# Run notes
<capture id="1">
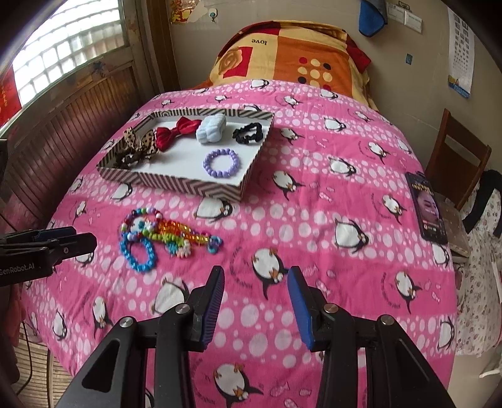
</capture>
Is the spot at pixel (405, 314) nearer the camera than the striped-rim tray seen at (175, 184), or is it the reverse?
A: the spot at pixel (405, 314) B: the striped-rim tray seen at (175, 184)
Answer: A
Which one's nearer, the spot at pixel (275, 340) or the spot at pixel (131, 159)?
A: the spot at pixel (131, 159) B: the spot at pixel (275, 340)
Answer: B
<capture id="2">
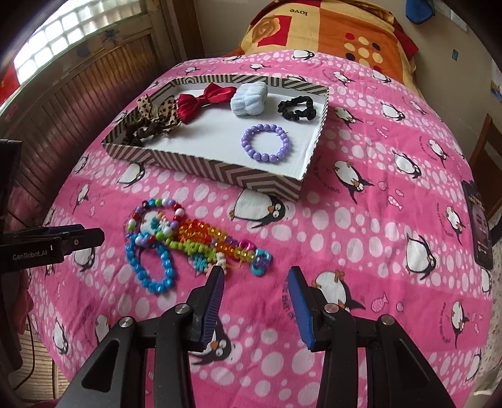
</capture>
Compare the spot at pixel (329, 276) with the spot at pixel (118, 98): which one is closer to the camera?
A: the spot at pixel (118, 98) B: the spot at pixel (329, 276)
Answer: B
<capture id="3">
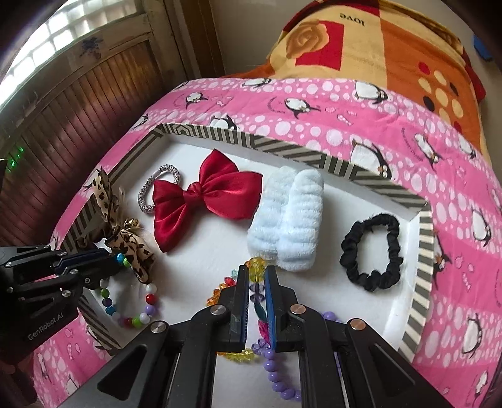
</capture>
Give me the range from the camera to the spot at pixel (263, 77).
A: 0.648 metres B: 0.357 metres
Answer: B
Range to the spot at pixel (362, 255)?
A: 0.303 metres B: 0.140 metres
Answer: B
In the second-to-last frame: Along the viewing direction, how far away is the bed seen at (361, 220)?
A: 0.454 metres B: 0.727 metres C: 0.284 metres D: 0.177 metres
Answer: D
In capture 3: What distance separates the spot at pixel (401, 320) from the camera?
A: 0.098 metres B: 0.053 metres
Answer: A
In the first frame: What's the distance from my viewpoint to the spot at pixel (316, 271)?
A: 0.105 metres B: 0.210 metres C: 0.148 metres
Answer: B
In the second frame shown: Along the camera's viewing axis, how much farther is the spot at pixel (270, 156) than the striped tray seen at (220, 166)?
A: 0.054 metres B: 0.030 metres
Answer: B
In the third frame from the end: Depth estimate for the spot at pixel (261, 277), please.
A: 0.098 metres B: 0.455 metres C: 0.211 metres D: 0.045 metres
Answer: C
